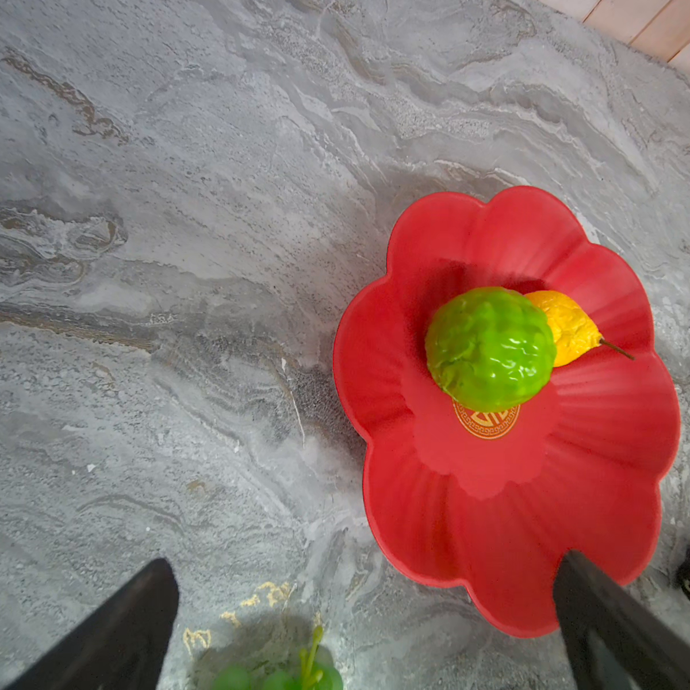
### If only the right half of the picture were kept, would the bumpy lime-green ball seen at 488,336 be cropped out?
no

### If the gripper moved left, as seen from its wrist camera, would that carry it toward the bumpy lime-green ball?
no

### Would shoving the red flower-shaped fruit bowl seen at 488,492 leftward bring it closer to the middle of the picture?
yes

